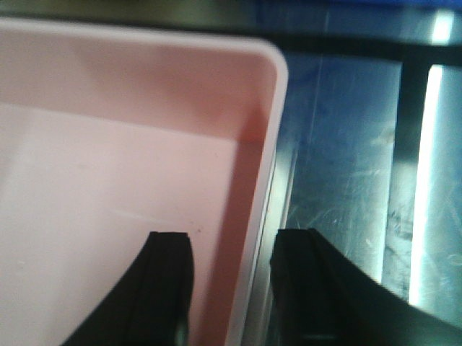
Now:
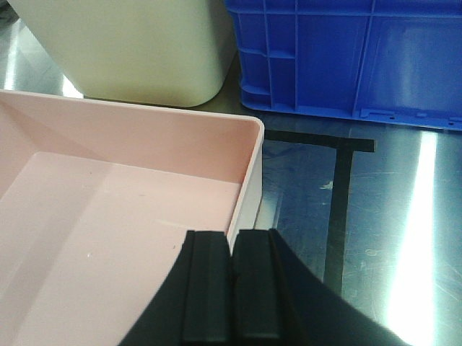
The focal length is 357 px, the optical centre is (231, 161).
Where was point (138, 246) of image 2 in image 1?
[88, 254]
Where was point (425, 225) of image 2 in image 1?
out of view
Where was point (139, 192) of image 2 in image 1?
[80, 160]
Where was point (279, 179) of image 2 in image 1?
[302, 128]
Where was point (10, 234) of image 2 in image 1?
out of view
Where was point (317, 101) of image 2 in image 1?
out of view
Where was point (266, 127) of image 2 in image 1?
[277, 31]
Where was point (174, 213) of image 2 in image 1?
[137, 196]
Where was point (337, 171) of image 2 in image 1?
[401, 111]
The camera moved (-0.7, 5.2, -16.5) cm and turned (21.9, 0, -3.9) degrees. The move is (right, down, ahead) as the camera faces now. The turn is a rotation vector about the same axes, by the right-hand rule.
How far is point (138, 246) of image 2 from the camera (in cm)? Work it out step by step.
In image 1: (88, 254)
Lens distortion: small
With the camera's turn undone = (88, 254) rotated by (-21.9, 0, 3.9) degrees = (47, 412)
Shift in y = 412 - 246 = 166 px
Pixels from centre = 412 - 161 = 251 px
Depth = (focal length * move down - pixels from centre * move ahead) / shift = (357 * 5.2 - 251 * (-16.5)) / 166 = (1856.4 - (-4141.5)) / 166 = 5997.9 / 166 = 36.1 cm
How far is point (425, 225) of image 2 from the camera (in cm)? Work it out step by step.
In image 1: out of view, so can't triangulate
Estimated depth: about 34.2 cm
